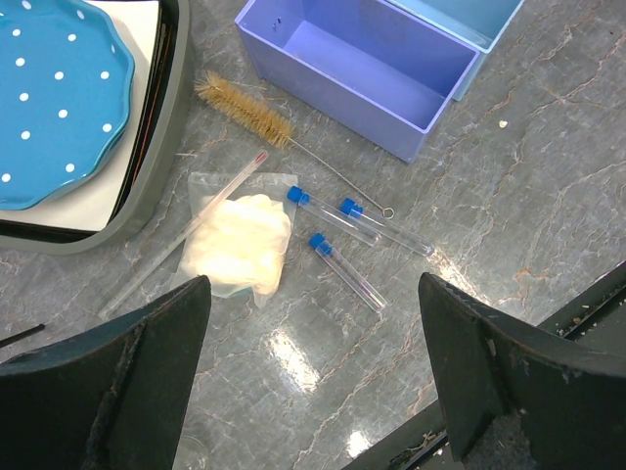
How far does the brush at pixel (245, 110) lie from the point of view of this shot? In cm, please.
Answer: I'd say 33.4 cm.
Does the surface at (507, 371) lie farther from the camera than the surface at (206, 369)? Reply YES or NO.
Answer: NO
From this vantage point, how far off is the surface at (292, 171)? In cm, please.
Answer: About 34.2 cm from the camera.
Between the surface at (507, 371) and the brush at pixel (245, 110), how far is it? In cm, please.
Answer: Straight line: 30.7 cm.
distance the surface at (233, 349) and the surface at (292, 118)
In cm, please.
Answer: roughly 20.9 cm
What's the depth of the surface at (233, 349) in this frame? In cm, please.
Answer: About 32.0 cm.
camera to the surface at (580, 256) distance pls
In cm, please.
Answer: It's 31.1 cm away.
